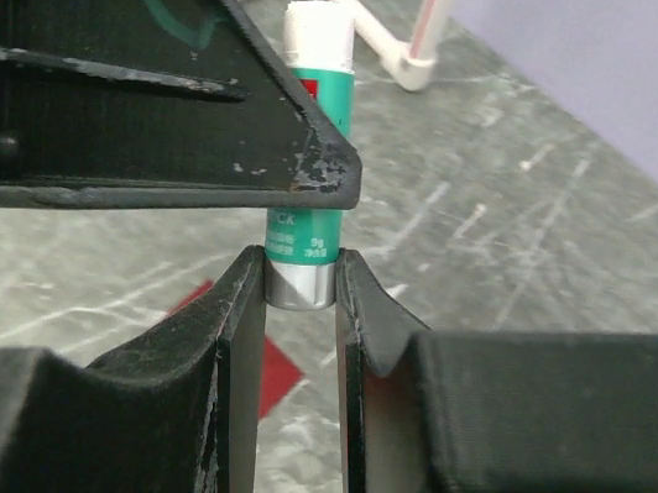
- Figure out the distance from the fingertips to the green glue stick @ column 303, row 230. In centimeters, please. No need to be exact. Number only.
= 2
